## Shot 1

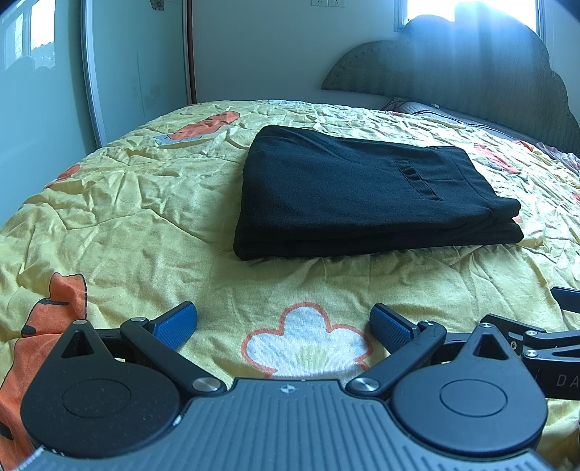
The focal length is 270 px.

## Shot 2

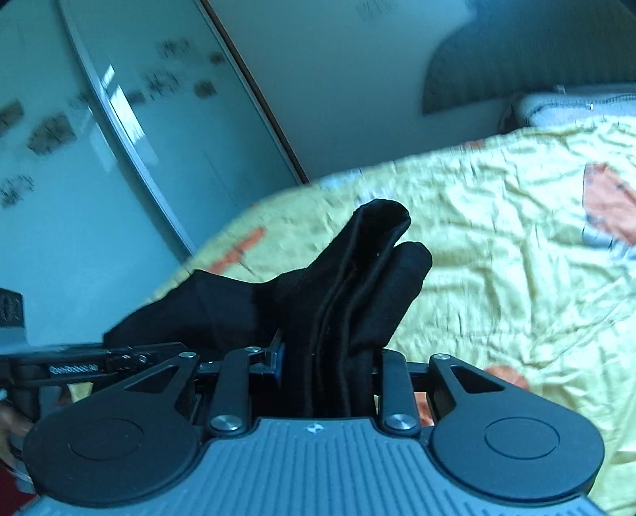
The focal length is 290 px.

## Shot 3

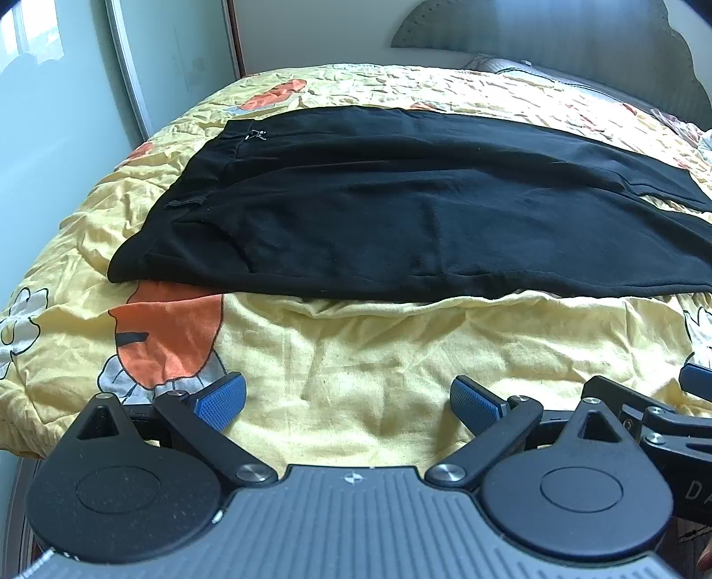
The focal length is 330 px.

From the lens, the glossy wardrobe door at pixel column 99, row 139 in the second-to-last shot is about 78.3 cm away.
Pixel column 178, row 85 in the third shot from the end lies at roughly 121.3 cm from the camera.
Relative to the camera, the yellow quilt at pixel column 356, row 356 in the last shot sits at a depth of 16.9 cm.
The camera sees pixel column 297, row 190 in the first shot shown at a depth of 20.0 cm.
